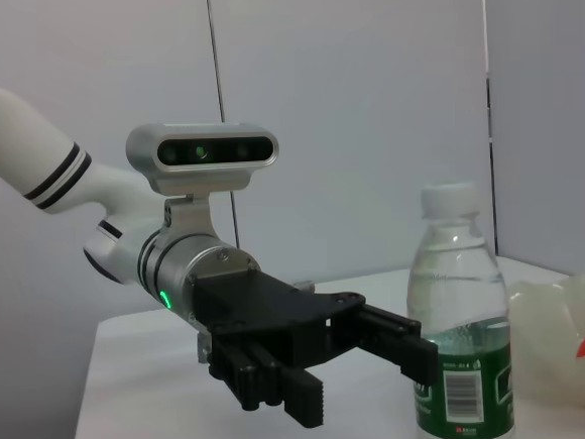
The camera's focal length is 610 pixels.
For this image, determine the depth of the spot at (219, 93).
A) 19.8 cm
B) 82.7 cm
C) 40.5 cm
B
which is deeper the spot at (190, 317) or the spot at (473, 81)
A) the spot at (190, 317)
B) the spot at (473, 81)
B
How much distance separates the camera from the spot at (257, 35)?
A) 82.9 cm
B) 41.0 cm
C) 20.3 cm
A
Distance of the spot at (473, 81) relative to the spot at (535, 211)?
A) 21.5 cm
B) 81.0 cm
C) 157.4 cm
D) 41.7 cm
A
What's the depth of the spot at (180, 58) in this frame?
A) 39.7 cm
B) 80.7 cm
C) 9.6 cm
D) 19.5 cm
B
